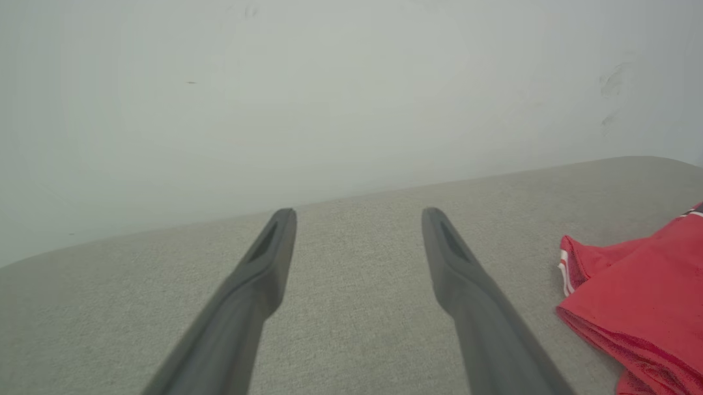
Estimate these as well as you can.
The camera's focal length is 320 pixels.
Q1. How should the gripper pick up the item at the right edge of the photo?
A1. Pinch a raised fold of the soft fabric and lift it slowly so it doesn't slip out.

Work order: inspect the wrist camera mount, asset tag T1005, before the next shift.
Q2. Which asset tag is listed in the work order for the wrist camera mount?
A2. The asset tag listed is T1005.

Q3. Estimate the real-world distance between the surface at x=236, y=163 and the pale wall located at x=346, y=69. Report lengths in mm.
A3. 248 millimeters.

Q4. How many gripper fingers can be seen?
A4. Two.

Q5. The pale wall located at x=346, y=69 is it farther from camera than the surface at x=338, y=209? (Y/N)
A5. Y.

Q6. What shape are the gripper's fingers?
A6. They are long and slanted, narrowing towards rounded tips.

